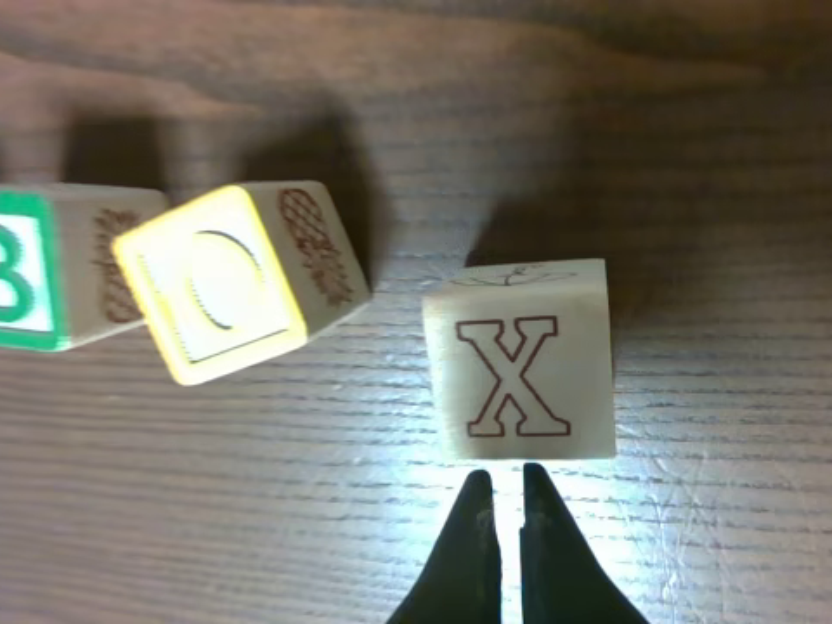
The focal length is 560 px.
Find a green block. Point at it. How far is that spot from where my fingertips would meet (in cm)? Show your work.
Where the fingertips would meet: at (490, 515), depth ≈ 9.5 cm
Green block: at (2, 288), depth ≈ 10.7 cm
Forward = object depth − fingertip depth = 10.7 − 9.5 = 1.2 cm
Right of the fingertips ≈ -9.3 cm
Down from the fingertips ≈ -3.9 cm
Straight-line distance = √(forward² + right² + down²) = √(1.2² + (-9.3)² + (-3.9)²) = 10.2 cm
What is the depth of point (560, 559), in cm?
6.4
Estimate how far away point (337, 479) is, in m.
0.139
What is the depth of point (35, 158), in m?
0.133
